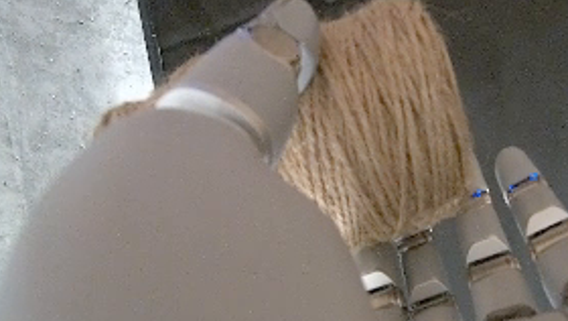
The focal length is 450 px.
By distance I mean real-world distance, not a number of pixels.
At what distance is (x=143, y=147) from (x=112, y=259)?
0.017 meters

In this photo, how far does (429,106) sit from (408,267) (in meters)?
0.046

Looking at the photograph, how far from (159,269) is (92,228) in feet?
0.033

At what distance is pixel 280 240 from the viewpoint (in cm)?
6.1

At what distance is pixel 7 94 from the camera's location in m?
0.763

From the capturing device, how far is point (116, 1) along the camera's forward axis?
2.891 ft

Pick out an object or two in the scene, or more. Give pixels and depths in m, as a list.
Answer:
- spool [374, 124]: 0.128 m

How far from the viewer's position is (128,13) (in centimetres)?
86.6

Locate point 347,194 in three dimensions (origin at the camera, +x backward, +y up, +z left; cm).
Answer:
(-13.0, -0.9, -1.9)

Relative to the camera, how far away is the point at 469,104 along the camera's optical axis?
0.430m

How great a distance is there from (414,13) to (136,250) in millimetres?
112

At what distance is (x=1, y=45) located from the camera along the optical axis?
76.3 cm

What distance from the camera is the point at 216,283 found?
0.180 ft

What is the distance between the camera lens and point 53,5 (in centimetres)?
81.4

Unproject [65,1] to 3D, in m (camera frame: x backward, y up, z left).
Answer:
(-0.826, 0.215, 0.322)
